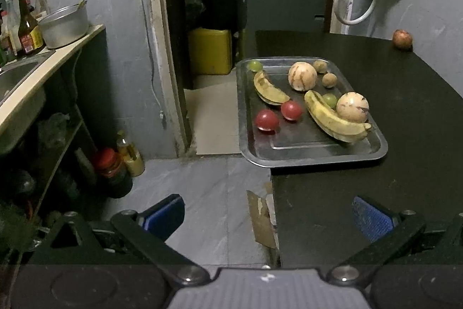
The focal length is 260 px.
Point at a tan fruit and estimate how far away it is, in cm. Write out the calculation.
Position in the image: (301, 76)
Edges: (302, 61), (302, 91)
Size in pixels = 91 - 61 = 30 px
Physical size ≈ 5.2 cm
Distance = focal length · physical size / size in pixels = 260 · 5.2 / 30 = 45.1 cm
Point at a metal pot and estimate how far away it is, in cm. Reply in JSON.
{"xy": [65, 25], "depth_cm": 63.3}
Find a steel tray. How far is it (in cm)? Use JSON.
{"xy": [300, 144], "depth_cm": 36.6}
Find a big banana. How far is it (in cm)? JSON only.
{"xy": [345, 131], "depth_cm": 34.8}
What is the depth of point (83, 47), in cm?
87.8
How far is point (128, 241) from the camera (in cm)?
7.1
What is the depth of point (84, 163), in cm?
105.6
